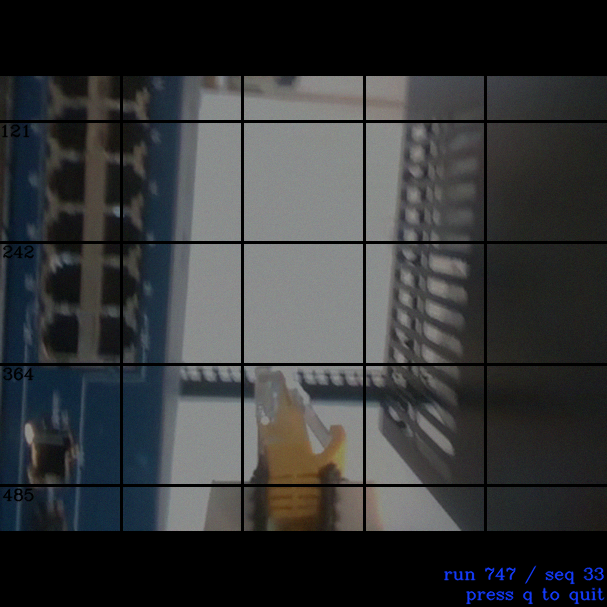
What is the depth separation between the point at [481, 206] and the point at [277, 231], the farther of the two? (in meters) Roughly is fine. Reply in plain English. 0.56 m more distance.
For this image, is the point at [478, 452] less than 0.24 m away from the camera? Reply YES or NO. NO
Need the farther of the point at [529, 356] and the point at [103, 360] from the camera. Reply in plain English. I think the point at [529, 356].
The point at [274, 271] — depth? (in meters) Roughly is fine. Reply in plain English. Close to 1.06 m.
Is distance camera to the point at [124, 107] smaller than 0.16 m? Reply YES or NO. NO
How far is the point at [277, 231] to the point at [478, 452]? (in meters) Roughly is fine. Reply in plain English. 0.63 m or so.
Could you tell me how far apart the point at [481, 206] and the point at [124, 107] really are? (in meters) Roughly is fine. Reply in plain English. Roughly 0.29 m in a straight line.
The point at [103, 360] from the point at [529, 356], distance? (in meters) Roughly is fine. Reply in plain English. That's roughly 0.22 m.
